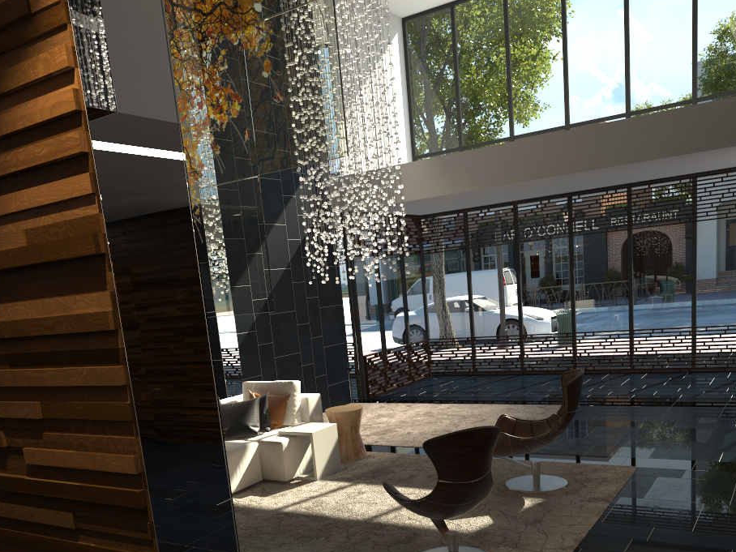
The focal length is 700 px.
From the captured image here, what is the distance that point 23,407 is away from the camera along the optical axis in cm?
197

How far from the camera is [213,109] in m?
3.19

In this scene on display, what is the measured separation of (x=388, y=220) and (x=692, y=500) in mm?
7463

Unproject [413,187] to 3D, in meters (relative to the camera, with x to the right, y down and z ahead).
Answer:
(0.63, -1.17, 10.10)

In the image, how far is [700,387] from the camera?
9152 millimetres

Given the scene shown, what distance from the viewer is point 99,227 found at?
69.7 inches

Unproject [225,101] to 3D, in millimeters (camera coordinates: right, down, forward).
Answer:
(-598, -710, 3151)

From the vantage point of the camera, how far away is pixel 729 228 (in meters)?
10.2

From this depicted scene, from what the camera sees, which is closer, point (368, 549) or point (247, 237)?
point (247, 237)

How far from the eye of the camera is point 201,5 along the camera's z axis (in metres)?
3.19

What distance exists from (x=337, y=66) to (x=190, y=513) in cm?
177

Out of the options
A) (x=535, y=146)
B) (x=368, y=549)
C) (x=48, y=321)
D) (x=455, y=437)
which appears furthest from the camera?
(x=535, y=146)

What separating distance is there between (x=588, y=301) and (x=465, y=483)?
8.02 m

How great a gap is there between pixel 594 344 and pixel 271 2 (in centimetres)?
928

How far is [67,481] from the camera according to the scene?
192cm

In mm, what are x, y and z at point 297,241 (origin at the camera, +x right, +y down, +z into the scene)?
(-940, -444, 9678)

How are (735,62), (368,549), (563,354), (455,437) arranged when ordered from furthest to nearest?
(563,354) → (735,62) → (368,549) → (455,437)

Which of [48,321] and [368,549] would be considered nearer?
[48,321]

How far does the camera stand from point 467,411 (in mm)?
8908

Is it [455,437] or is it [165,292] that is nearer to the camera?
[165,292]

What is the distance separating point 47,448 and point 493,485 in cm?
272

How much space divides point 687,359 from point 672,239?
1.76m

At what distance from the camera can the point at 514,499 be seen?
516cm
